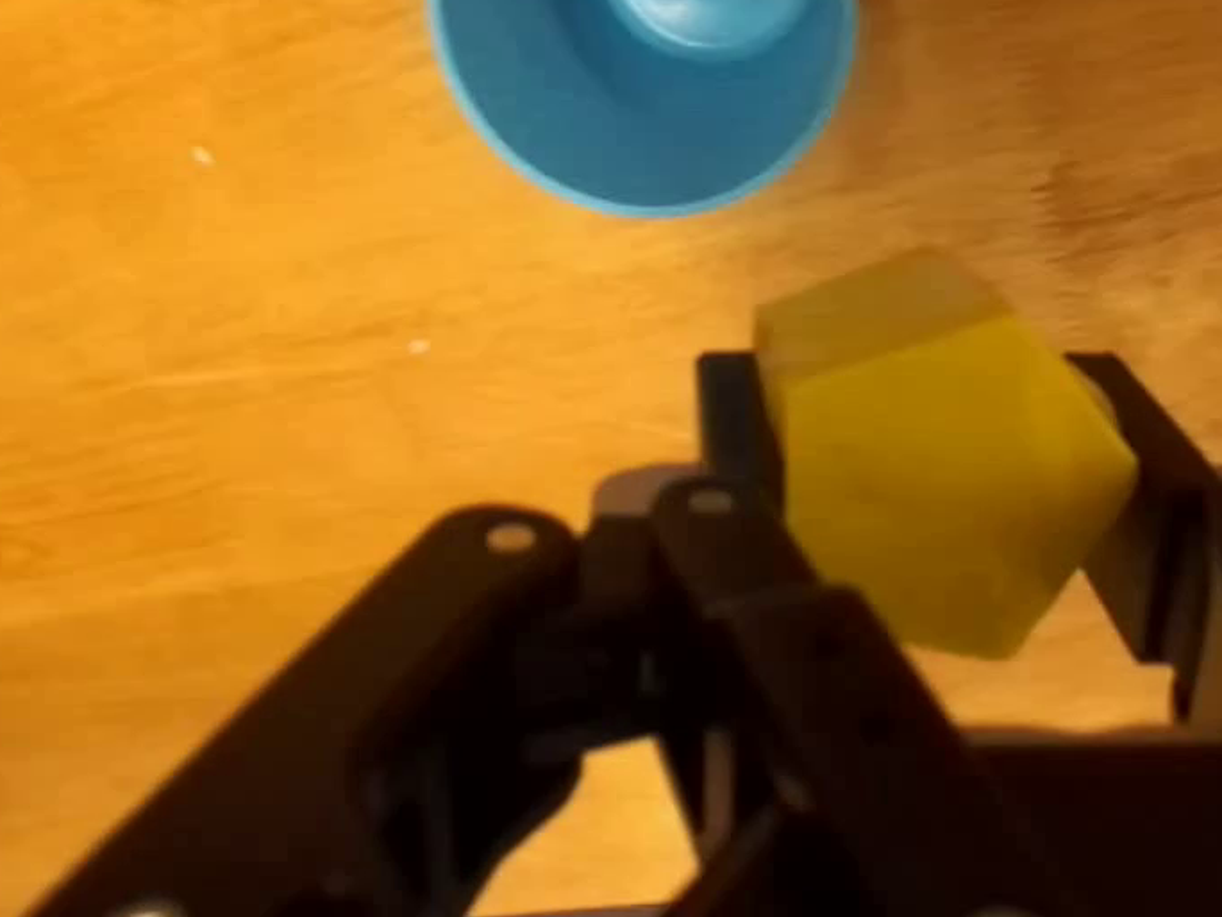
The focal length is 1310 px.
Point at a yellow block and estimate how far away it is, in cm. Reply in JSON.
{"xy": [937, 483], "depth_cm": 14.3}
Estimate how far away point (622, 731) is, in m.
0.121
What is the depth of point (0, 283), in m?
0.399
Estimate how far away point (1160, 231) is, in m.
0.329
